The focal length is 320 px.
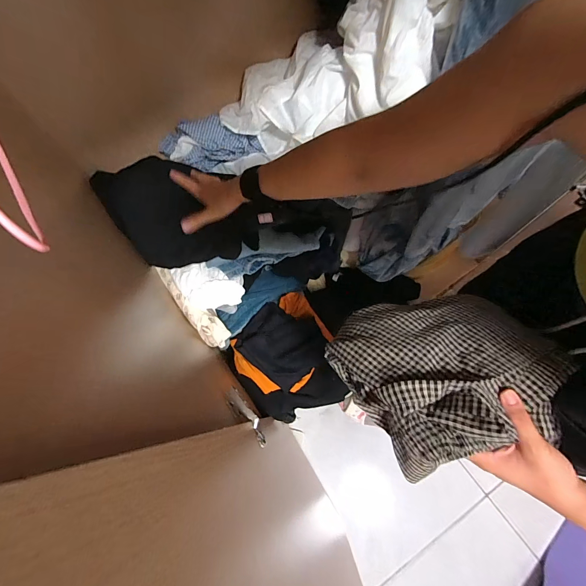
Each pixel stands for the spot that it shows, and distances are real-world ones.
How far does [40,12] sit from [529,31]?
780mm

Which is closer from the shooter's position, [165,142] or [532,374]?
[532,374]

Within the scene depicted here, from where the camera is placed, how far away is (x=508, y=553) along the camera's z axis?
41.80 inches

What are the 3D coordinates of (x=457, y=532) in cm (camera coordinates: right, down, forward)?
(55.0, 81.0, 110.4)

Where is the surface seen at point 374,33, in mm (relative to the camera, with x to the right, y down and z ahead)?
(133, -426, 545)

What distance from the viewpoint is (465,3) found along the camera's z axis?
47.0cm

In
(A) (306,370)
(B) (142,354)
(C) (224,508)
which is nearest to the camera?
(B) (142,354)

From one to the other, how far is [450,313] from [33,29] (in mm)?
868

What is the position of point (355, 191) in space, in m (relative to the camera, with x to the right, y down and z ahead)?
(0.079, -0.130, 0.423)

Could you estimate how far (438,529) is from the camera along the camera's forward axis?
1099mm

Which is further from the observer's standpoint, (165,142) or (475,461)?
(165,142)

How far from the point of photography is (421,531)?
1096mm

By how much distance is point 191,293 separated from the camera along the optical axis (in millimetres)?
598

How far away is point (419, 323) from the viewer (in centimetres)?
40.0

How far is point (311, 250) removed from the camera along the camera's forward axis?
72.2 cm

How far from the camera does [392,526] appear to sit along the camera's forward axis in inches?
43.10

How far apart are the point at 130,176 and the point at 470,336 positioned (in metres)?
0.64

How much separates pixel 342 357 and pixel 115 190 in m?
0.55

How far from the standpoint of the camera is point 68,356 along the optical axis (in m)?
0.50

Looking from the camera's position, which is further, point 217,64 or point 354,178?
point 217,64

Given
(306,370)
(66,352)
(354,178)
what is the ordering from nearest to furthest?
1. (354,178)
2. (66,352)
3. (306,370)

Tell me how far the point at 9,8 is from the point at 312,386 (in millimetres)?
944

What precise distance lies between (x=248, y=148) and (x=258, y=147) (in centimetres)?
2.3
